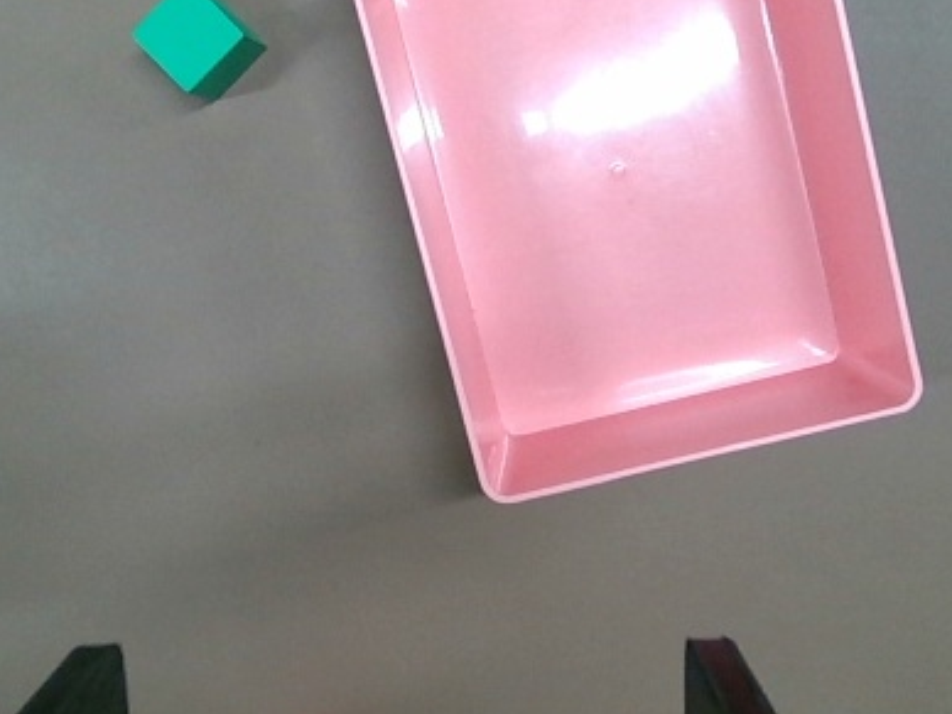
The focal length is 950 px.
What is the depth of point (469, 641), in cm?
63.9
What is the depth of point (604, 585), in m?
0.63
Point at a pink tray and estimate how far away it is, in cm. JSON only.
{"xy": [607, 42], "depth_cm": 58.3}
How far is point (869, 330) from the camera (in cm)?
55.3
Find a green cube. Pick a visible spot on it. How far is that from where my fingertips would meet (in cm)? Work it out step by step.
Where the fingertips would meet: pixel (407, 656), depth ≈ 16.4 cm
Green cube: pixel (199, 42), depth ≈ 54.7 cm
Ahead = object depth - fingertip depth = 54.7 - 16.4 = 38.3 cm
Right of the fingertips ≈ -14.5 cm
Down from the fingertips ≈ -21.4 cm
Distance = √(ahead² + right² + down²) = √(38.3² + (-14.5)² + (-21.4)²) = 46.2 cm
